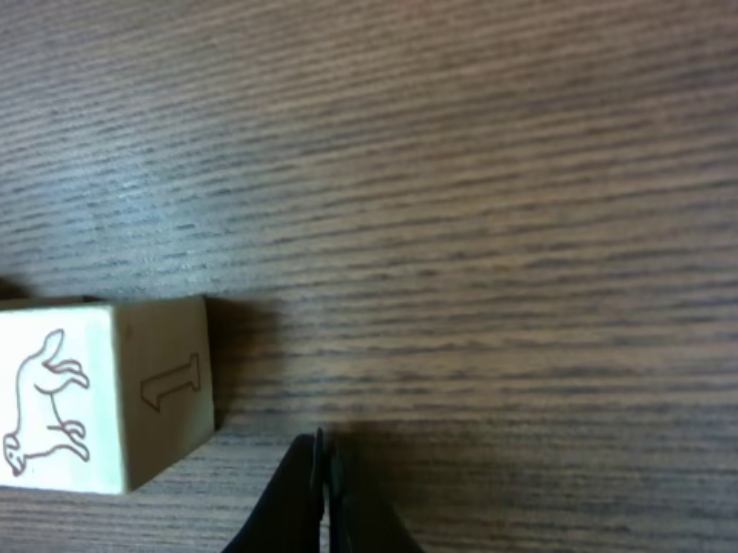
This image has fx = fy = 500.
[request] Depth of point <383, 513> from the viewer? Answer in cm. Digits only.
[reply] 6.4
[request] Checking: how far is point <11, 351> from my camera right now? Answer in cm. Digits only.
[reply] 7.7
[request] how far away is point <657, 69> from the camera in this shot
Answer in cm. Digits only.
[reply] 8.8
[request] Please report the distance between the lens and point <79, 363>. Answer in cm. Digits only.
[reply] 7.5
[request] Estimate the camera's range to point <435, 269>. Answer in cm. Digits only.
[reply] 9.5
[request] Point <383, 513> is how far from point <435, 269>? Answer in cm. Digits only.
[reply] 4.5
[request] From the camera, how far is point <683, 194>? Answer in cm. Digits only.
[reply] 8.7
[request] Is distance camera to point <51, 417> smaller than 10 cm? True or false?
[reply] True.
